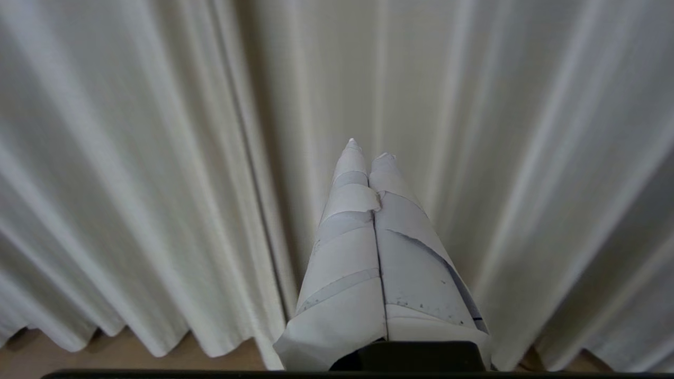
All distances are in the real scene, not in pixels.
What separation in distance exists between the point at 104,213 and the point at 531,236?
3.037 feet

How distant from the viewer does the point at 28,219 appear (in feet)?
2.73

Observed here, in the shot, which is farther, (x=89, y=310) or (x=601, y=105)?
(x=89, y=310)

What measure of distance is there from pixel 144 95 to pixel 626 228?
0.91 meters

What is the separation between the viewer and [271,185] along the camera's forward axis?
634 mm

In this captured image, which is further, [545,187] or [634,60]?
[545,187]

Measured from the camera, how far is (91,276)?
32.09 inches

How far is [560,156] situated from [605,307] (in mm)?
419

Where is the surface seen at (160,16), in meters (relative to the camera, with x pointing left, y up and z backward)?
(0.212, 0.208, -0.413)

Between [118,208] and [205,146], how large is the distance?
1.199 feet

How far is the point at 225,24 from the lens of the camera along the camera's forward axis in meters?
0.45

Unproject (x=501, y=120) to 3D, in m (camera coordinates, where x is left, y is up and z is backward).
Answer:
(-0.269, 0.113, -0.563)

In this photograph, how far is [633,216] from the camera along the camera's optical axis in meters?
0.65

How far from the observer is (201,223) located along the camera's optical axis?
0.74 meters

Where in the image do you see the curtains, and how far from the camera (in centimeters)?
(156, 183), 64.7 centimeters

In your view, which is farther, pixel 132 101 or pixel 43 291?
pixel 43 291

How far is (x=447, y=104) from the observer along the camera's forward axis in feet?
1.73

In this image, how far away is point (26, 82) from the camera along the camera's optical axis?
0.57m
